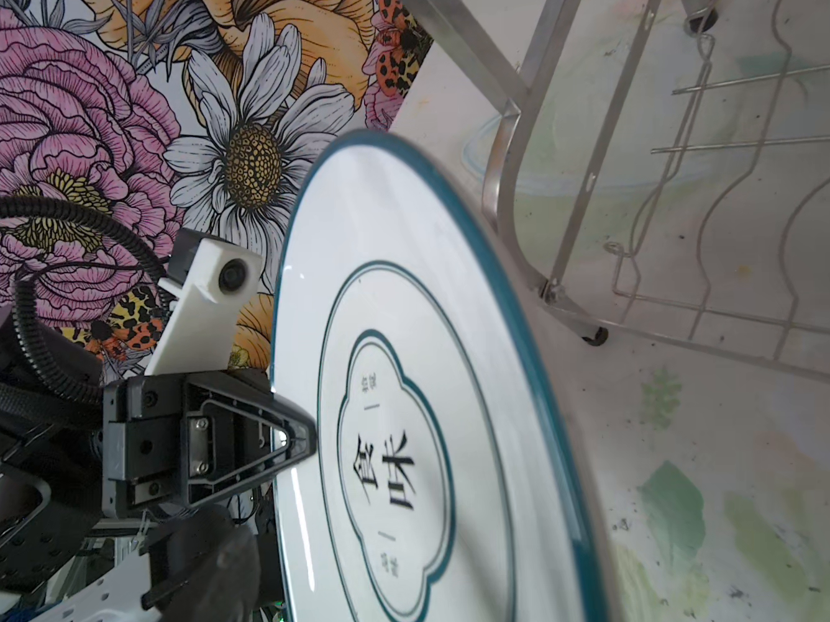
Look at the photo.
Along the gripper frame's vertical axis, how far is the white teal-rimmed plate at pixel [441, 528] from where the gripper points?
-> 2.1 cm down
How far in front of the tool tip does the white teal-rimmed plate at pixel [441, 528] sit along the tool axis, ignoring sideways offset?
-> 1.9 cm
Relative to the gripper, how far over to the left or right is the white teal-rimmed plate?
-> 1.5 cm to the right
